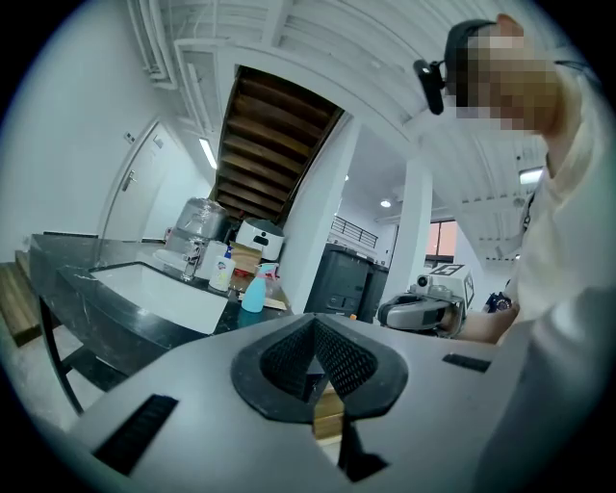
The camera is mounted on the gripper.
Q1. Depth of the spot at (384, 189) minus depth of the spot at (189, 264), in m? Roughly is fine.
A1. I'd say 5.2 metres.

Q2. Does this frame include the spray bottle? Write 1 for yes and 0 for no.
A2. 1

